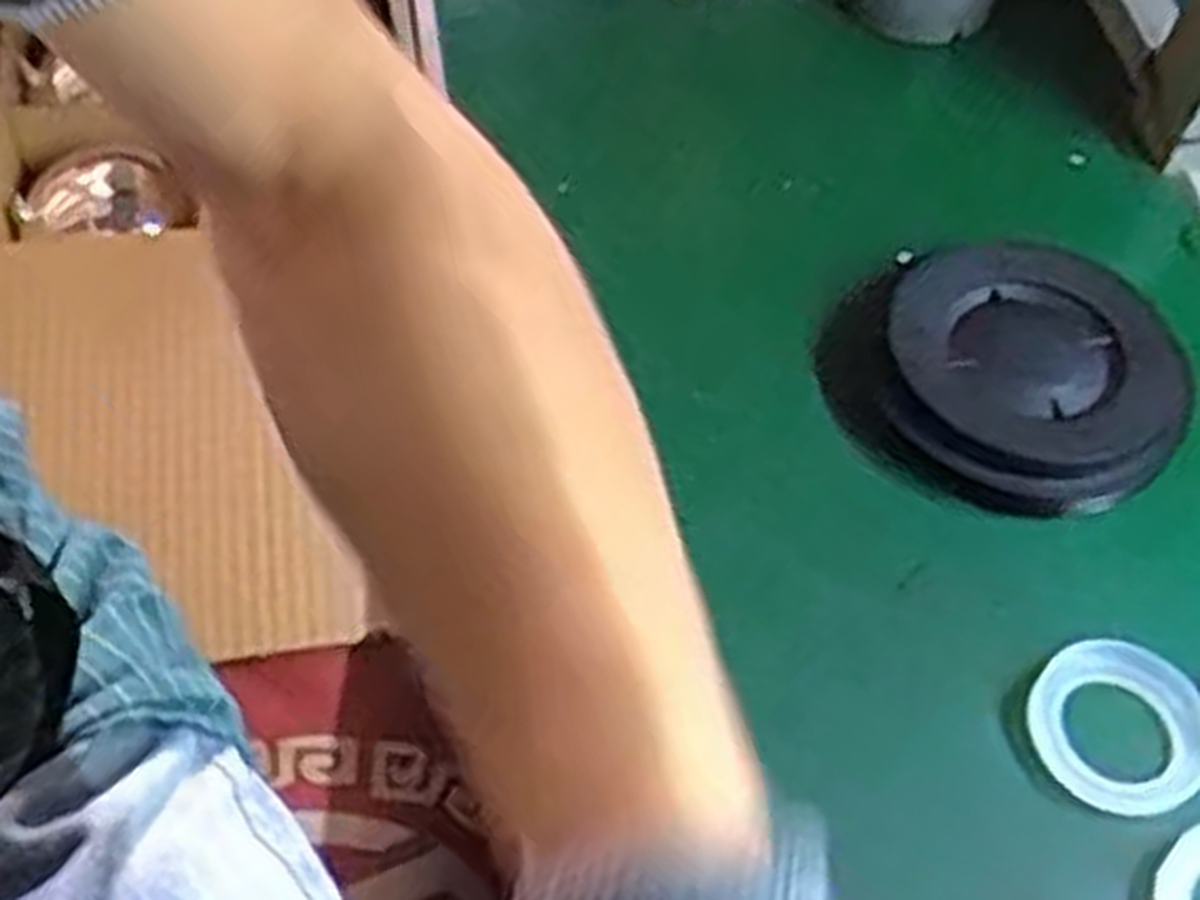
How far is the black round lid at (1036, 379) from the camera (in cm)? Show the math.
Endpoints: (877, 387), (1194, 387)
Physical span: about 12.2 cm
Span in pixels = 1194 - 877 = 317 px
Focal length: about 1410 px
Distance from the camera = focal length * physical span / span in pixels = 1410 * 12.2 / 317 = 54.3 cm
